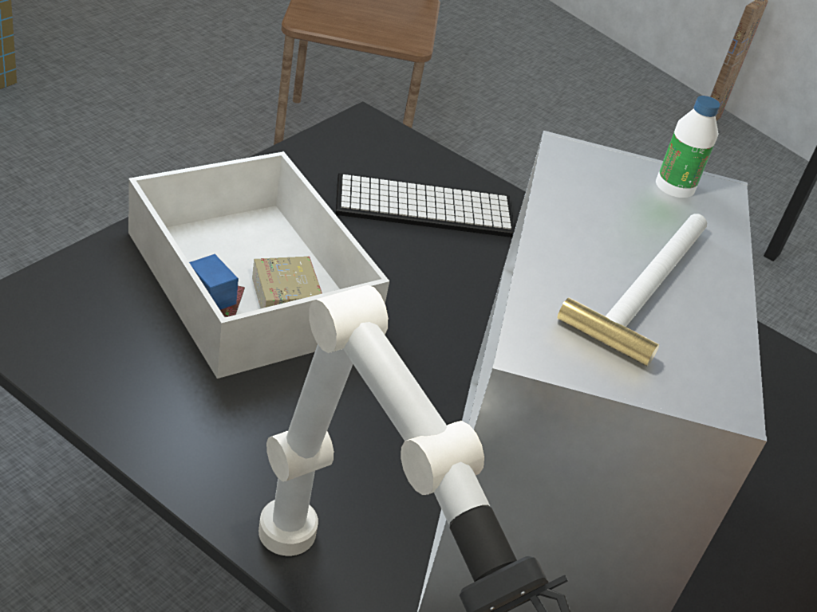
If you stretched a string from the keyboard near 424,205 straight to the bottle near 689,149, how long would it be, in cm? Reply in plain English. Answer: ~84 cm
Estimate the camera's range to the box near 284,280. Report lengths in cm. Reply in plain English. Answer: Close to 188 cm.
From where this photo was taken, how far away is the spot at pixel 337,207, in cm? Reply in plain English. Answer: Maybe 213 cm.
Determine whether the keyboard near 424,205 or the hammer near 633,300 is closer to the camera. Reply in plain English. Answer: The hammer, by the look of it.
